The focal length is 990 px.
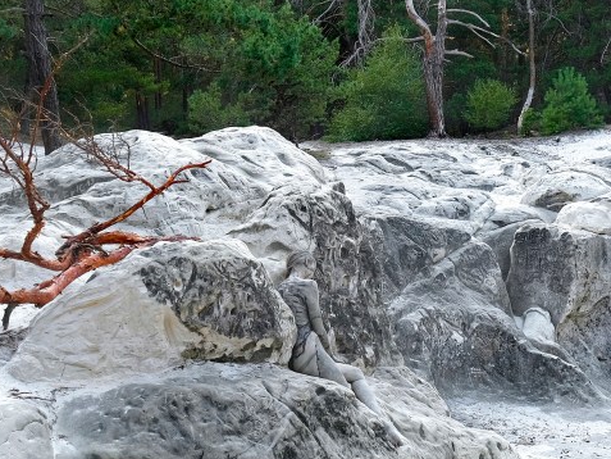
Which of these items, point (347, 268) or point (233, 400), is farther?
point (347, 268)

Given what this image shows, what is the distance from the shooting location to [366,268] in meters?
11.5

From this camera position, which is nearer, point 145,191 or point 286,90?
point 145,191

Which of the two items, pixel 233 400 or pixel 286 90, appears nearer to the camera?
pixel 233 400

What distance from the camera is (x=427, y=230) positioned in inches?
635

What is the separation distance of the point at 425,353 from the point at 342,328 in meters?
4.42

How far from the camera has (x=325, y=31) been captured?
3776 cm

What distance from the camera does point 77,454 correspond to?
260 inches

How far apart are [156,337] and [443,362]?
312 inches

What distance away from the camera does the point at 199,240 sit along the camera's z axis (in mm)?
8309

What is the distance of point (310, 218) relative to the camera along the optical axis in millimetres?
10784

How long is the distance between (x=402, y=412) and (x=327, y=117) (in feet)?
73.2

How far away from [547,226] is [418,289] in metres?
2.95

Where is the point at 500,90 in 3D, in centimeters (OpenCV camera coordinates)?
(615, -441, 3078)

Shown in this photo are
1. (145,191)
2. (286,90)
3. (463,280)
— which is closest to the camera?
(145,191)

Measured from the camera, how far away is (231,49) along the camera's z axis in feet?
66.9

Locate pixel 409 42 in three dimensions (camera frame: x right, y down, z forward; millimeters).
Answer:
(3677, -6624, 34864)

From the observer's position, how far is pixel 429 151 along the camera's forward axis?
2372 centimetres

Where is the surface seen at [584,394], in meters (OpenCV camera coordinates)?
(4.20, 2.49, 14.54)

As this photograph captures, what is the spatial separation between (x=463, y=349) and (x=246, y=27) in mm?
8172

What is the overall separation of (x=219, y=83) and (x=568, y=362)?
18.2 metres

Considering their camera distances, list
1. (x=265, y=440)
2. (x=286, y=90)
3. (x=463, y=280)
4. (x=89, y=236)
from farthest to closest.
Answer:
(x=286, y=90)
(x=463, y=280)
(x=89, y=236)
(x=265, y=440)

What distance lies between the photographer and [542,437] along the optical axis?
1268cm
